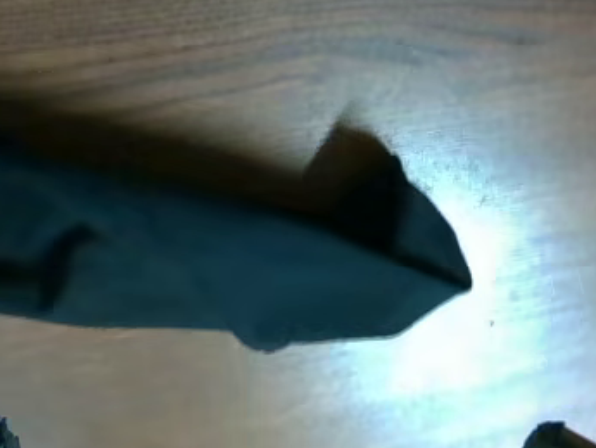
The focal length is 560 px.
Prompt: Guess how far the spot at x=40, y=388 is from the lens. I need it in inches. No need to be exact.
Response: I'd estimate 10 in.

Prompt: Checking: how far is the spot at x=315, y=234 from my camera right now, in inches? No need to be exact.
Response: I'd estimate 9 in.

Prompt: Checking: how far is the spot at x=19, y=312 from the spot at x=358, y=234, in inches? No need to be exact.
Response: Roughly 6 in.

